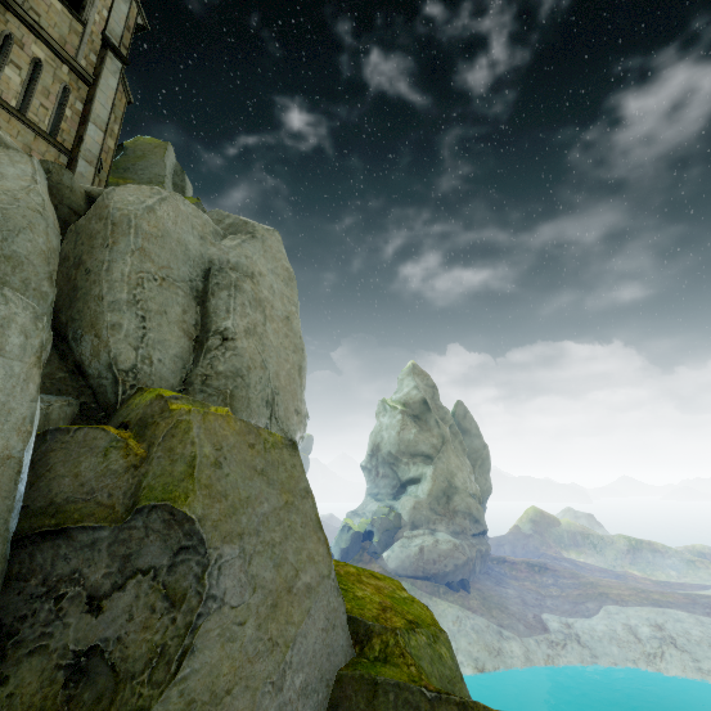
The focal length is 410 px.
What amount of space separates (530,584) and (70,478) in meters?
54.4

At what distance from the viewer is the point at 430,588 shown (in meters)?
42.6

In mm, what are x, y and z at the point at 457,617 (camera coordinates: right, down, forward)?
(9679, 24733, 39338)

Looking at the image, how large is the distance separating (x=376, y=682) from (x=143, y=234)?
1152 centimetres

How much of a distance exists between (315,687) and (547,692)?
1443 inches

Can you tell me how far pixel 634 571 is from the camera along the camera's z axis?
2281 inches

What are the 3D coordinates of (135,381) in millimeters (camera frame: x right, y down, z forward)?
(-5334, 606, 10273)

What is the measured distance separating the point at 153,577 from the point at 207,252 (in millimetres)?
9796

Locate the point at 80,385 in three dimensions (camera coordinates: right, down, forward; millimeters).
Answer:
(-6467, 677, 10001)

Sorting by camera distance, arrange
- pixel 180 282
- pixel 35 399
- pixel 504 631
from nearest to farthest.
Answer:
pixel 35 399
pixel 180 282
pixel 504 631

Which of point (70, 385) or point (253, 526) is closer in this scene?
point (253, 526)

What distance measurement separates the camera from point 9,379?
628 centimetres

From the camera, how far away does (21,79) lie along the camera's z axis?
13766 millimetres

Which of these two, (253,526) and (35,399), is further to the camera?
(253,526)

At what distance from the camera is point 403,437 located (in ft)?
191

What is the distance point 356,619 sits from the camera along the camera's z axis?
29.5 feet

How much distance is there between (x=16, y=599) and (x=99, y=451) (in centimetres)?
226

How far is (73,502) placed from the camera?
7.00 meters

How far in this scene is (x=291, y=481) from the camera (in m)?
9.03

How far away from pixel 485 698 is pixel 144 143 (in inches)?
1721

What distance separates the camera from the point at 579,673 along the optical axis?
3467 cm

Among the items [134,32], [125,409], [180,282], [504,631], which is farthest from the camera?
[504,631]

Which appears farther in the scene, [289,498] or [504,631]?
[504,631]
